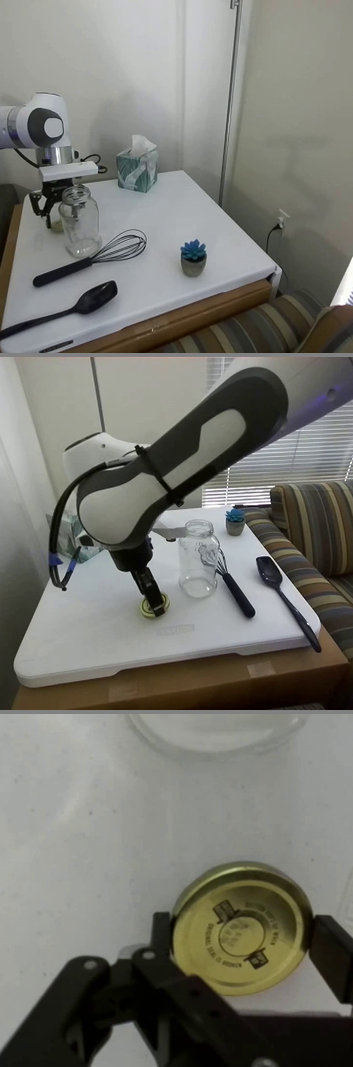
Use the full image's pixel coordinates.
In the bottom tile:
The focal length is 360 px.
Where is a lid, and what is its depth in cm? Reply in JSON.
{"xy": [209, 944], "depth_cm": 16.8}
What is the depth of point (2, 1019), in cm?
17.3
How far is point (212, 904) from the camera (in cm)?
16.0
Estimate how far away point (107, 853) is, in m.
0.168
